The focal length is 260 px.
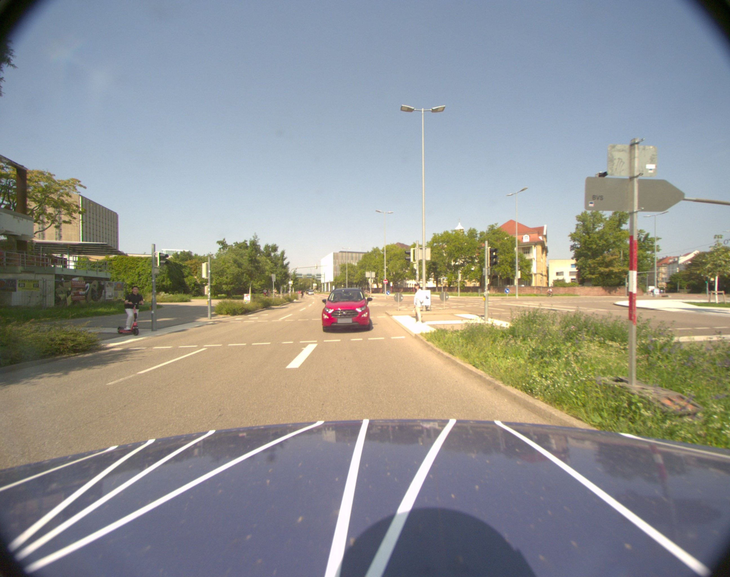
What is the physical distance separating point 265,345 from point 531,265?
241ft

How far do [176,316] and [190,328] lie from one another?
546cm

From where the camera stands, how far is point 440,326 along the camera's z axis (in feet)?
34.7

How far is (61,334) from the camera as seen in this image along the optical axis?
21.9ft

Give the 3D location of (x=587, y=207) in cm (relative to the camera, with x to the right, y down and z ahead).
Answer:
(228, -87, 265)

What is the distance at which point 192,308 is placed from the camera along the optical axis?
21217 millimetres

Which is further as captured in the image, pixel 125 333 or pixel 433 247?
pixel 433 247

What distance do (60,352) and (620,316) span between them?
825 inches

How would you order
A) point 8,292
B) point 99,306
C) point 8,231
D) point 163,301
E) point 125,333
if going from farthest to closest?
point 163,301 → point 8,231 → point 99,306 → point 8,292 → point 125,333

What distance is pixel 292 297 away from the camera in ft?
125

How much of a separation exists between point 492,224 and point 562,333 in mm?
70151

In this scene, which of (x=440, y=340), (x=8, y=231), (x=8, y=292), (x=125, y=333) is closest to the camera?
(x=440, y=340)

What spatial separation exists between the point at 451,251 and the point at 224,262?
56138 millimetres

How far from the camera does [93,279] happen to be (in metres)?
18.1

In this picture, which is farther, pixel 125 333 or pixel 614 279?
pixel 614 279

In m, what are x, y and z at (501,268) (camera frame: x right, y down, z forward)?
(34.10, -5.68, 64.73)

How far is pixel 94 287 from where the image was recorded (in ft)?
59.2

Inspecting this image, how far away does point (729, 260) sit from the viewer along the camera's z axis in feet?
70.5

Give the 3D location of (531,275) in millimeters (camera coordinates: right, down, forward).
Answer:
(48368, -4586, 75316)

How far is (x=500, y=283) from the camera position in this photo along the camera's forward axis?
78.1 meters

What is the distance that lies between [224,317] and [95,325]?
5635 mm

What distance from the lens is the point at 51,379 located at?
533 centimetres

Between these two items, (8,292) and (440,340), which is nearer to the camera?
(440,340)
